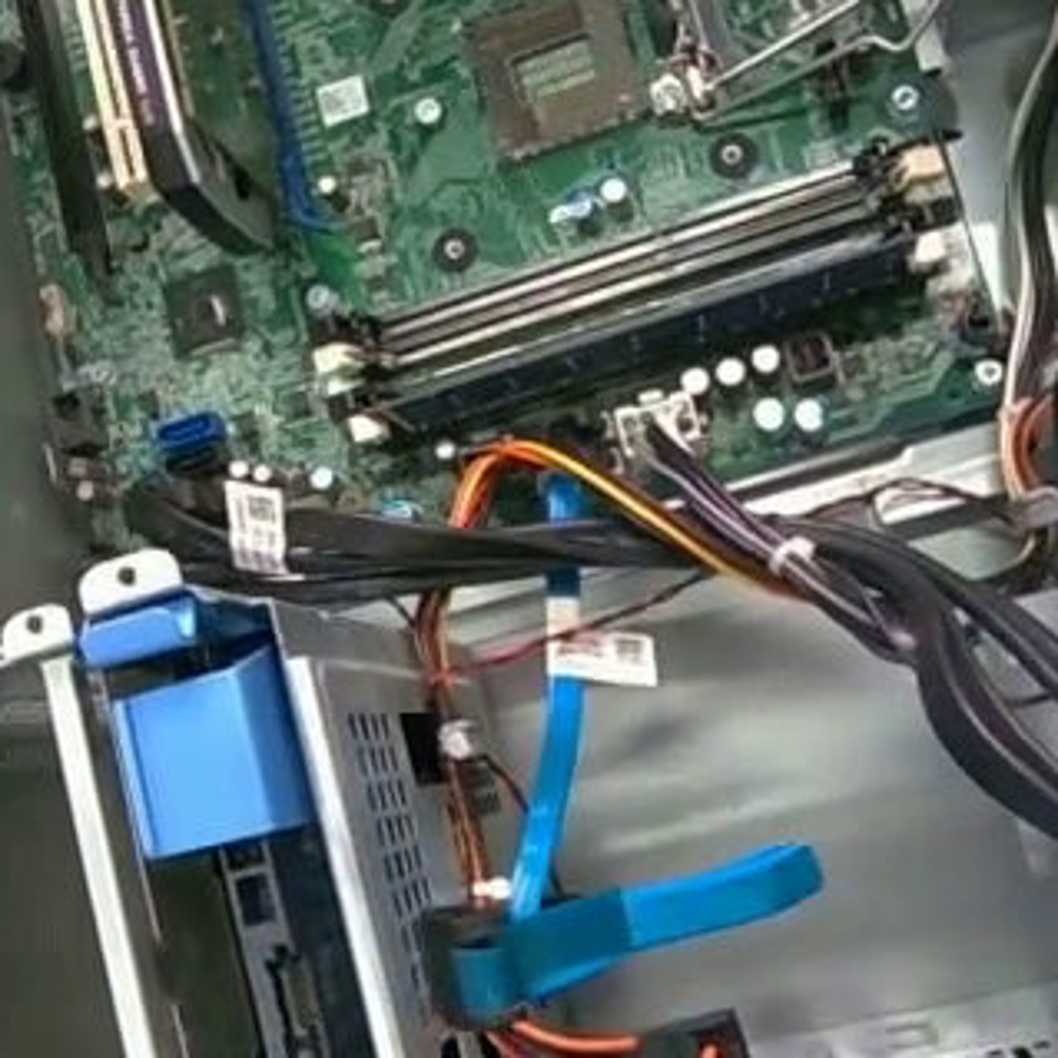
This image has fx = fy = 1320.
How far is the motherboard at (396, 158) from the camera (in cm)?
36.2
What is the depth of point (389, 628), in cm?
28.7
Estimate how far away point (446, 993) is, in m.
0.229
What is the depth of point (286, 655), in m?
0.219
